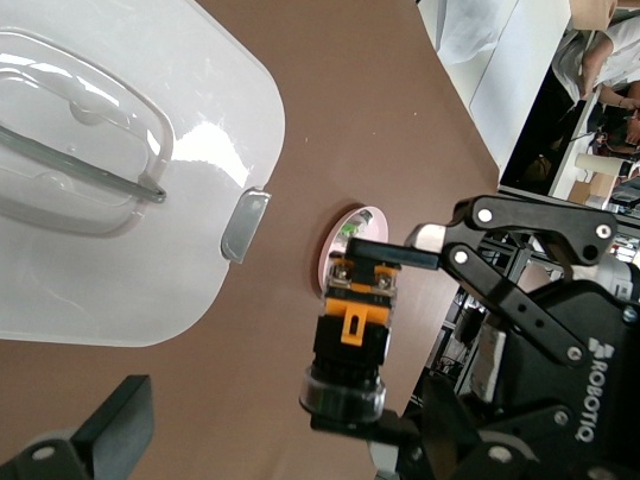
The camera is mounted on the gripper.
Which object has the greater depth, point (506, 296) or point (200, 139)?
Point (200, 139) is deeper.

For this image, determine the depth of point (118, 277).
Somewhere near 30.7 centimetres.

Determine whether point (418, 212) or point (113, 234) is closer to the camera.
Point (113, 234) is closer to the camera.

